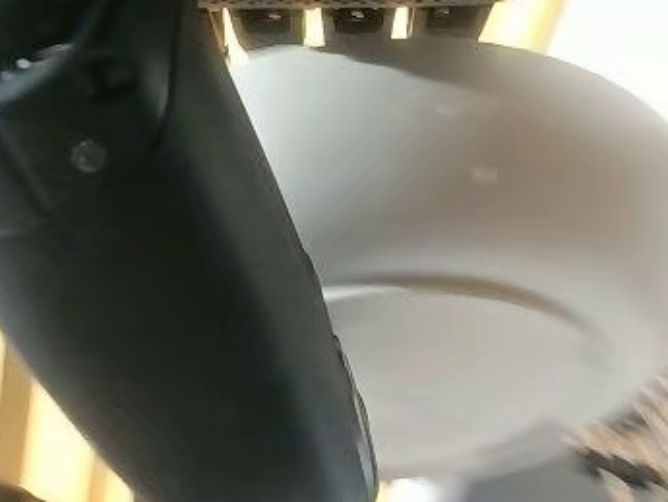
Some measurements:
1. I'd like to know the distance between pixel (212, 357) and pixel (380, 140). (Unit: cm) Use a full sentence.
Pixel (212, 357) and pixel (380, 140) are 6.2 cm apart.
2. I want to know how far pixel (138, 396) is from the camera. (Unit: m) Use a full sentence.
The distance between the lens and pixel (138, 396) is 0.065 m.
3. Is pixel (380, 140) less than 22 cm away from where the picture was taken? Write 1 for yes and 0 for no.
1
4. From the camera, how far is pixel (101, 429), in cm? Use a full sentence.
Pixel (101, 429) has a depth from the camera of 6.9 cm.
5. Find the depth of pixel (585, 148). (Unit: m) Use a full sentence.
The depth of pixel (585, 148) is 0.117 m.
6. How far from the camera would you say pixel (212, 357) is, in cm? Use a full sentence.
Along the camera's viewing axis, pixel (212, 357) is 6.4 cm out.
